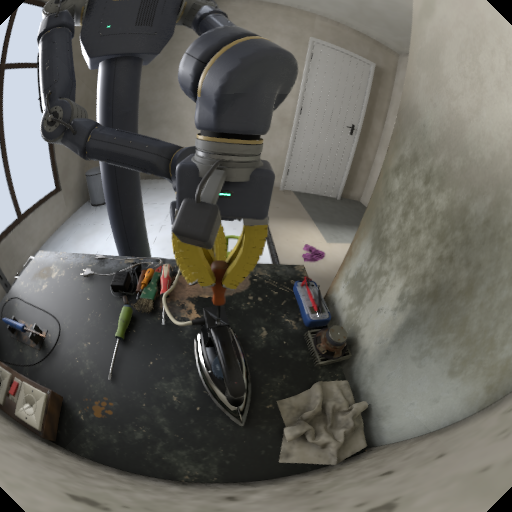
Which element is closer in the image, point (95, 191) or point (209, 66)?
point (209, 66)

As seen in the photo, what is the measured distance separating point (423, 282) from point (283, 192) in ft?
7.869

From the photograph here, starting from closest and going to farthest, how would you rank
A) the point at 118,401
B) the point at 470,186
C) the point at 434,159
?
the point at 470,186, the point at 434,159, the point at 118,401

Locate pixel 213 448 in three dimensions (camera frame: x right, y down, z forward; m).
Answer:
(-0.075, 0.340, 0.249)

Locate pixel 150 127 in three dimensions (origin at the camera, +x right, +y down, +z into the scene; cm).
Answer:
(-127.0, -154.7, 194.1)

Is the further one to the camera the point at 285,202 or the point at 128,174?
the point at 285,202

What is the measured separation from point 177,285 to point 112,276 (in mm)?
216

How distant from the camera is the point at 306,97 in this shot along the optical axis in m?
1.841

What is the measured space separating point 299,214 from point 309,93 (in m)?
1.465

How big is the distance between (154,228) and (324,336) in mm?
1482

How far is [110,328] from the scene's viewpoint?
1.292 feet

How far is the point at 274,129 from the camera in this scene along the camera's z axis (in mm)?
2167

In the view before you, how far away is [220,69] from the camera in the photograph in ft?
0.325

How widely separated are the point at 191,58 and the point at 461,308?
0.419m

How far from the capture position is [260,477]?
0.695ft

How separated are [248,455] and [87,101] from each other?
279.0cm

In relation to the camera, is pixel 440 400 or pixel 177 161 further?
pixel 177 161

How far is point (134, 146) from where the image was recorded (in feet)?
1.036

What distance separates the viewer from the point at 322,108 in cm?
192.9

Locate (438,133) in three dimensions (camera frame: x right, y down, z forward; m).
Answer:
(0.304, -0.204, 0.206)

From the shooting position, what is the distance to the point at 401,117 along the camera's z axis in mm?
280

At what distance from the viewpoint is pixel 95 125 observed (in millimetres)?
279

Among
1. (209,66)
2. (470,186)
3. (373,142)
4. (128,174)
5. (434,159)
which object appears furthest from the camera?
(373,142)
